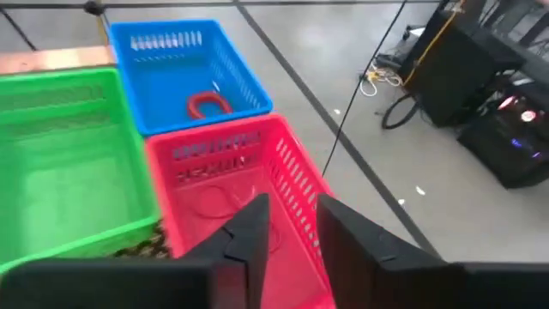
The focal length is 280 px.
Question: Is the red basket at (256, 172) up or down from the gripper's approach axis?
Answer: down

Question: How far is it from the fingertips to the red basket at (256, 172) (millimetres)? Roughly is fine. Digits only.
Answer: 149

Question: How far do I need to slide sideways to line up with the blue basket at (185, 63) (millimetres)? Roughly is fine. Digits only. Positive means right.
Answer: -112

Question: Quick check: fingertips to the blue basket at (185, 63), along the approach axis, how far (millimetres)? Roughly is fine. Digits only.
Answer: 245

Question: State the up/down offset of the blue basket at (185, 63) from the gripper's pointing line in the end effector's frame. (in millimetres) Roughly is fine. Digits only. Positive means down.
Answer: -44

